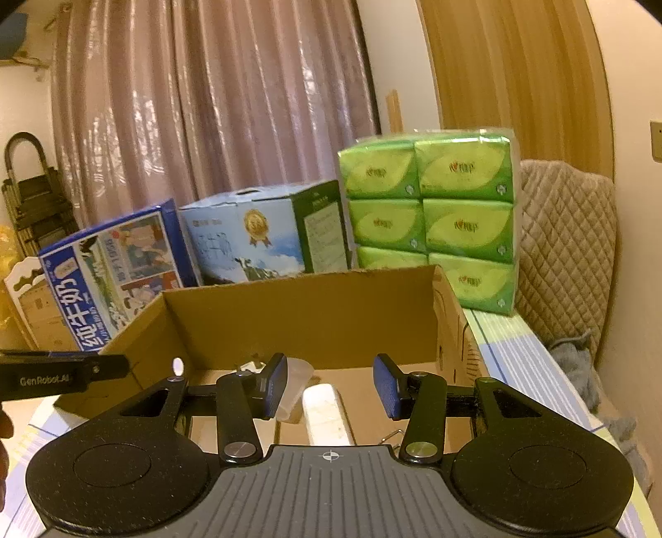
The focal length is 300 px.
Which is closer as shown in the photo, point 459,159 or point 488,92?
point 459,159

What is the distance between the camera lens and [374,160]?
1.370ft

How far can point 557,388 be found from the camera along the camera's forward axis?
0.26 meters

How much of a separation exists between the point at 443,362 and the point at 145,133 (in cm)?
162.0

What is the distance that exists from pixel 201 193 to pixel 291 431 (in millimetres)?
1257

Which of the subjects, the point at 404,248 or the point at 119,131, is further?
the point at 119,131

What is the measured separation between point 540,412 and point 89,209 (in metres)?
2.04

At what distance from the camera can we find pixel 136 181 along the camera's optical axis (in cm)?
132.5

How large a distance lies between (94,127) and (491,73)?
182.4cm

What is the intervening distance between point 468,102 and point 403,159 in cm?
25.1

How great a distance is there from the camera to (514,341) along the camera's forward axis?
0.35 metres

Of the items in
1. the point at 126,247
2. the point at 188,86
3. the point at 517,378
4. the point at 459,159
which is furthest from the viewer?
the point at 188,86

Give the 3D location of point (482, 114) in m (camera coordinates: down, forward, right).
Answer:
(-0.331, 0.474, 0.293)

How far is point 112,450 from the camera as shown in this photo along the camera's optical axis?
1.84 inches

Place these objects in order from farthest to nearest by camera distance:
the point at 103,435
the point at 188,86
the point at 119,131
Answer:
1. the point at 119,131
2. the point at 188,86
3. the point at 103,435

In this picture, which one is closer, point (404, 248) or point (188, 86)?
point (404, 248)

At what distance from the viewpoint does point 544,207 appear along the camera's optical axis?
1.600 feet

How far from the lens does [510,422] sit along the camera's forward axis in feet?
0.20

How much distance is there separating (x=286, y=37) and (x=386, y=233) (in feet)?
3.90

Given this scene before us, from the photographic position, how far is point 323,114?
46.15 inches

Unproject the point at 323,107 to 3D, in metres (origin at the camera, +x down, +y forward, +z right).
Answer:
(-0.758, 1.161, -0.026)

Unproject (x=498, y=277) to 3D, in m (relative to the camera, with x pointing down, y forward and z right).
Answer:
(-0.012, 0.376, 0.228)

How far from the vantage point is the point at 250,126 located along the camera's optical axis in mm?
1260
